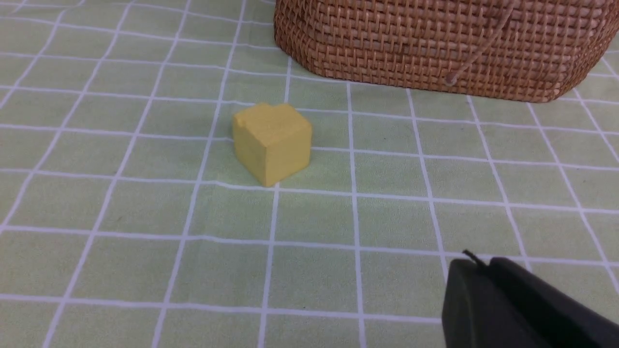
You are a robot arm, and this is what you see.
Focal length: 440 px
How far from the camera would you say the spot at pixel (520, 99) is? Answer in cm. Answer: 34.4 cm
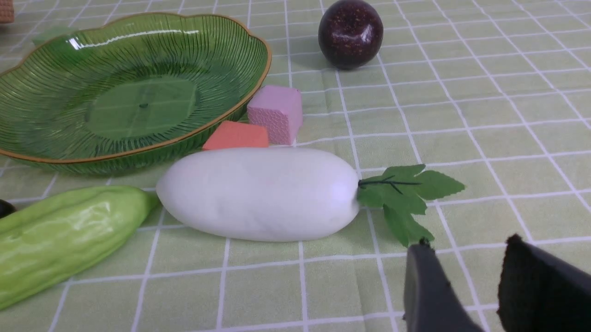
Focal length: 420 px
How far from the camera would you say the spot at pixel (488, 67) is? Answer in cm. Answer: 41.1 cm
